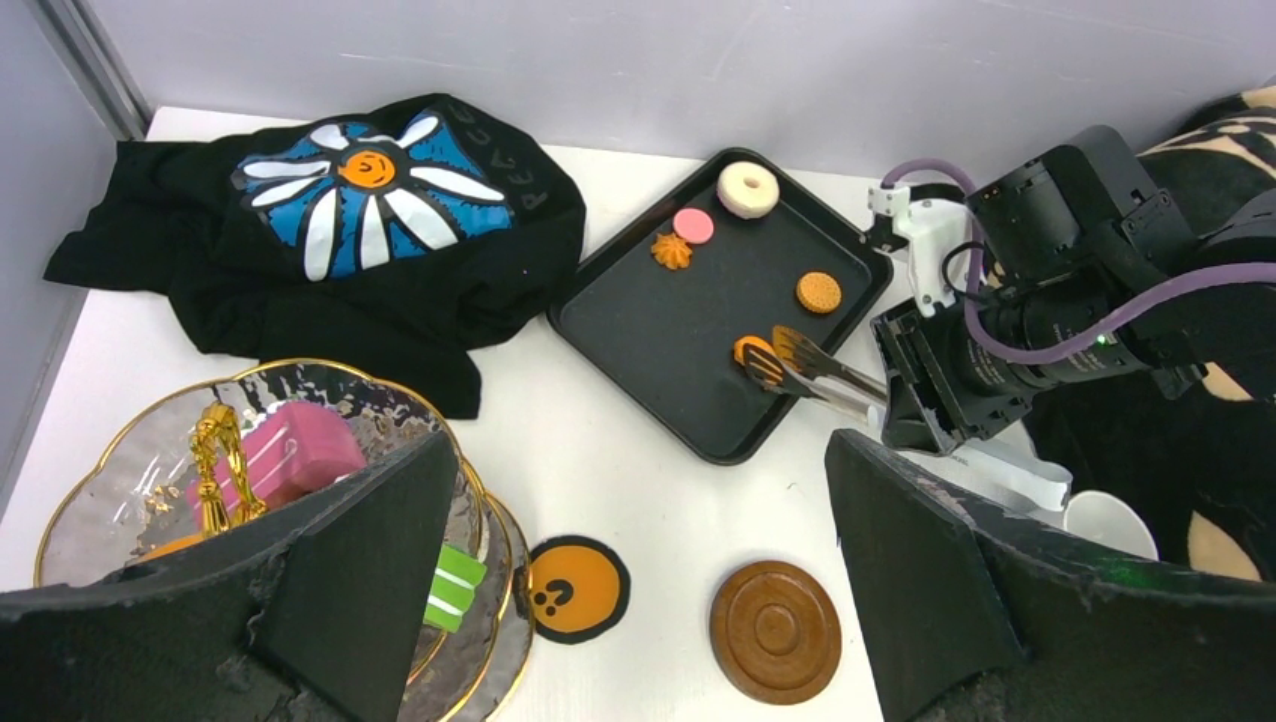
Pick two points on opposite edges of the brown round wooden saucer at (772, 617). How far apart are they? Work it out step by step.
Physical size ≈ 10.9 cm
Opposite edges: (710, 632), (840, 632)
Size in the image = 840 − 710 = 130 px
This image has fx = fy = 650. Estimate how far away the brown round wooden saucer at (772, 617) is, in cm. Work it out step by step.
Distance = focal length × physical size / size in the image = 650 × 10.9 / 130 = 54.5 cm
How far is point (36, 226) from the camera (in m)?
0.52
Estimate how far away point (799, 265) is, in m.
0.71
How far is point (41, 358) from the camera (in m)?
0.53
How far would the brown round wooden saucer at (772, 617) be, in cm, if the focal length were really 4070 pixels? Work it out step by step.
Distance = focal length × physical size / size in the image = 4070 × 10.9 / 130 = 341.3 cm
